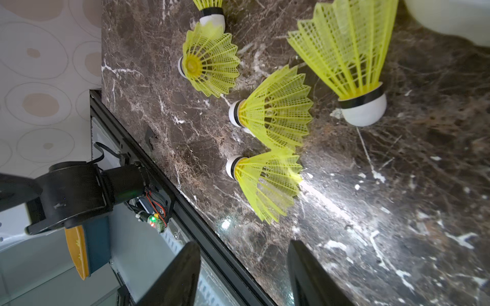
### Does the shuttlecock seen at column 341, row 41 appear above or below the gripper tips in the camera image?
The shuttlecock seen at column 341, row 41 appears above the gripper tips in the camera image.

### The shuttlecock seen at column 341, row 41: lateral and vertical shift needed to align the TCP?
Needs 0.053 m right and 0.097 m up to point at the shuttlecock seen at column 341, row 41.

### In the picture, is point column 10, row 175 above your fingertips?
Yes.

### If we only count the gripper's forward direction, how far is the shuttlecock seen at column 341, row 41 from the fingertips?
Estimated 0.050 m.

